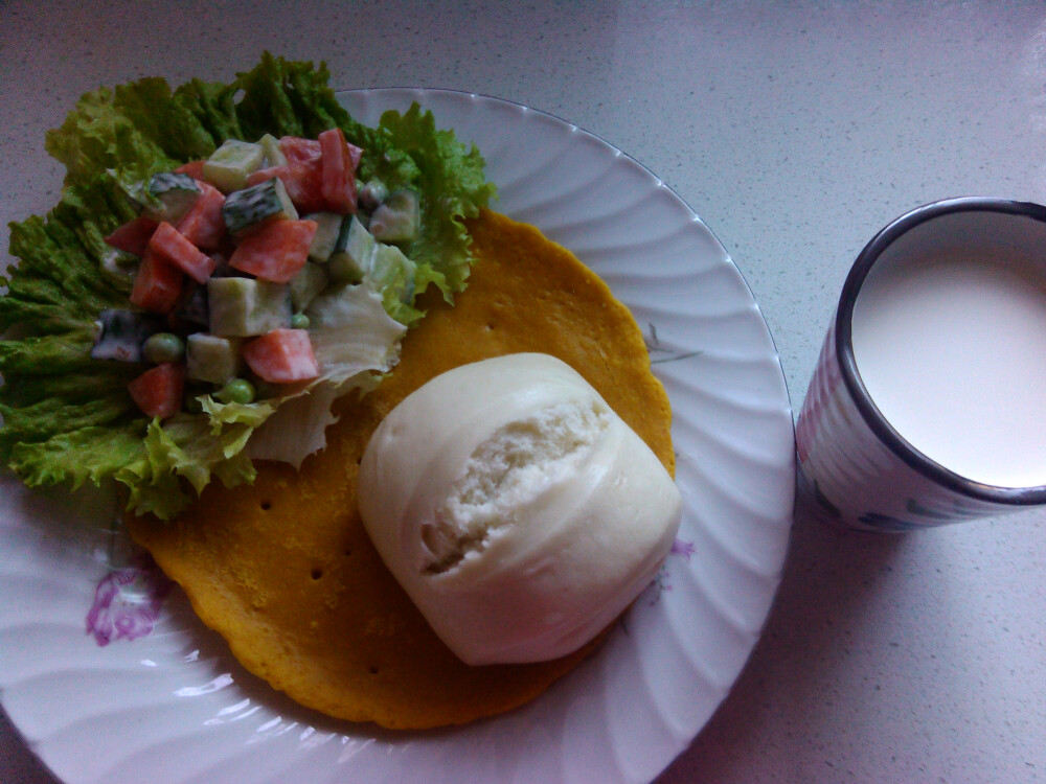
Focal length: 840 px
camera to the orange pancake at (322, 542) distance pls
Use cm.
About 24.1 centimetres
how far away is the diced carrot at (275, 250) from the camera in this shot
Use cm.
About 23.9 centimetres
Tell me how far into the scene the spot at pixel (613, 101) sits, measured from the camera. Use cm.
About 30.9 centimetres
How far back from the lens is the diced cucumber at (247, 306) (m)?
About 0.235 metres
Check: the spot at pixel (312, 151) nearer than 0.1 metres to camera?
No
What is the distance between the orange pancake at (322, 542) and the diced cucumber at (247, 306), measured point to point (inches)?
About 2.7 inches
